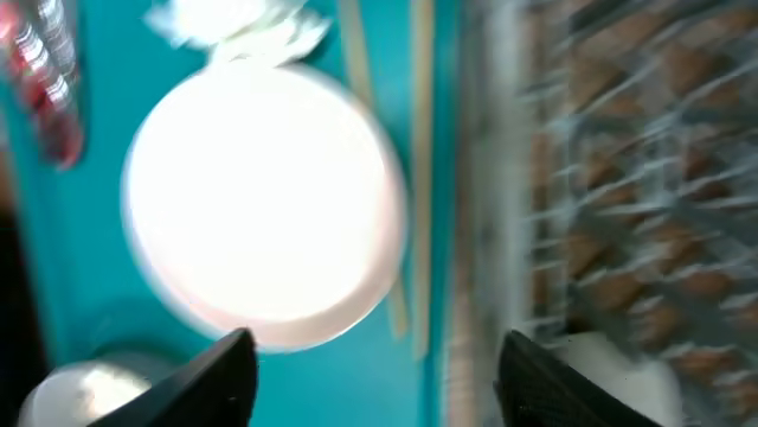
**Question:** Horizontally, is the gripper to the left or right of the rack at (x=598, y=178) in the frame?
**Answer:** left

**Question:** For the rack at (x=598, y=178), the stationary target, which direction must the plate at (x=262, y=208) be moved horizontally in the image?
**Answer:** right

**Question:** Hey, if I nudge the gripper 40 cm forward, are the fingertips going to end up past the plate at (x=262, y=208)?
**Answer:** yes

